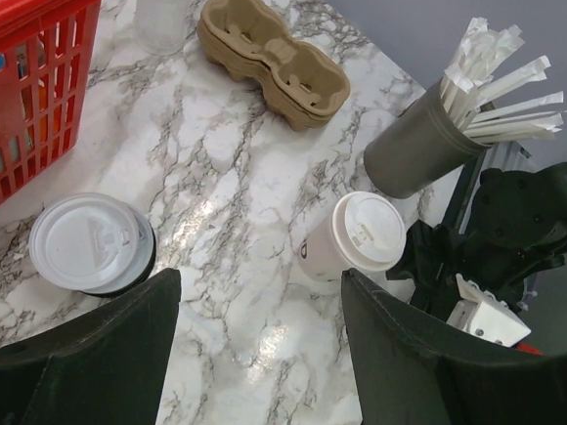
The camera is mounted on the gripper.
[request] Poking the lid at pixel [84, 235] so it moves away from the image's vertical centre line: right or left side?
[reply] right
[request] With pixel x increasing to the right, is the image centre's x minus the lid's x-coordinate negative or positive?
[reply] positive
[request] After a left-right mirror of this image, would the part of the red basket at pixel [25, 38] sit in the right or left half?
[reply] right
